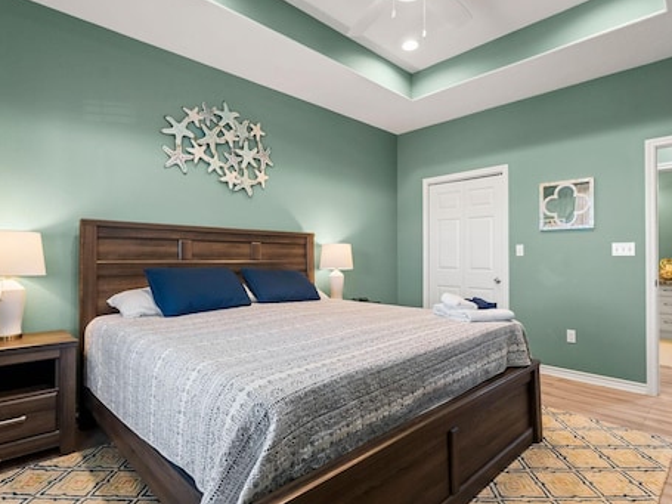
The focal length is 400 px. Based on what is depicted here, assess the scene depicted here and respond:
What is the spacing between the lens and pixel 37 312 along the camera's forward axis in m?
2.56

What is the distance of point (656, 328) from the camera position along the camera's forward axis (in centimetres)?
317

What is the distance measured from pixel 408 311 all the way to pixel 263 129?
217 cm

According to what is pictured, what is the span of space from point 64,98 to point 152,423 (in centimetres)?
229

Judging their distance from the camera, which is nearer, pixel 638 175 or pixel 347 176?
pixel 638 175

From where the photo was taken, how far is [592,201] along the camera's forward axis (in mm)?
3506

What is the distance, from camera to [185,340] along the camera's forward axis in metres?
1.83

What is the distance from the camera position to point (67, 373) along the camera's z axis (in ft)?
7.41

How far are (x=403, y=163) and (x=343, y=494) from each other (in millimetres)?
4342

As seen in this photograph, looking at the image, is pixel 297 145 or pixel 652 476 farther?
pixel 297 145

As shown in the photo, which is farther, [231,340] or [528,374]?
[528,374]

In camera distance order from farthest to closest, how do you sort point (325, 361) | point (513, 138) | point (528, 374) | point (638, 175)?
point (513, 138) → point (638, 175) → point (528, 374) → point (325, 361)

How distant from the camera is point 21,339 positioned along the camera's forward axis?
89.3 inches

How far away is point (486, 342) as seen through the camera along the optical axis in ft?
6.78

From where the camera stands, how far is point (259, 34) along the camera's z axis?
114 inches

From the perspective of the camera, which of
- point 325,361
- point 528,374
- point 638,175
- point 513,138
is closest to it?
point 325,361

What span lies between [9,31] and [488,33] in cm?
343

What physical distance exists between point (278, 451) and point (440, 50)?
3.62 meters

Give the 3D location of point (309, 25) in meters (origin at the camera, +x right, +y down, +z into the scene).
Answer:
(-0.20, -1.76, 3.10)

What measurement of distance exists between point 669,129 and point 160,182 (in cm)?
404

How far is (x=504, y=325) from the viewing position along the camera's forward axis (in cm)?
225

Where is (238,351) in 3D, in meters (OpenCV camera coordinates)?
(-0.40, 0.41, 1.64)

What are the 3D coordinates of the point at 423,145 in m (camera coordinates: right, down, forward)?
(1.07, -1.30, 4.83)
